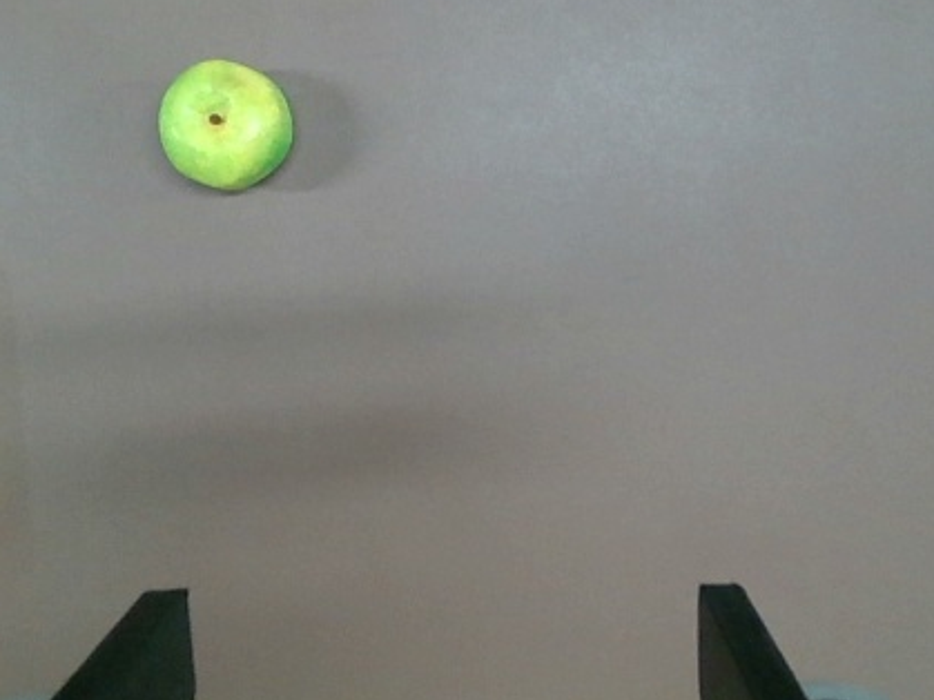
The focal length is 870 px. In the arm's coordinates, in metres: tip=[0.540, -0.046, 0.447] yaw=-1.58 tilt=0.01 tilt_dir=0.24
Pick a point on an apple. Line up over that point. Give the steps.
Apple: pixel (226, 123)
Where the gripper would land: (482, 306)
Offset right in the image: about -0.154 m
Offset up in the image: about 0.124 m
Image right, in the arm's axes = (cos(yaw), sin(yaw)) = (cos(-1.58), sin(-1.58)) = (-0.009, -1.000)
Image up, in the arm's axes = (-sin(yaw), cos(yaw)) = (1.000, -0.009)
Move = offset right * image right + offset up * image up = -0.154 * (-0.009, -1.000) + 0.124 * (1.000, -0.009) = (0.125, 0.153) m
Target = tip + move = (0.540, -0.046) + (0.125, 0.153) = (0.665, 0.107) m
Length of the move = sqrt(0.125^2 + 0.153^2) = 0.198 m
Lined up before moving (within 0.02 m)? 0.198 >= 0.02, so no
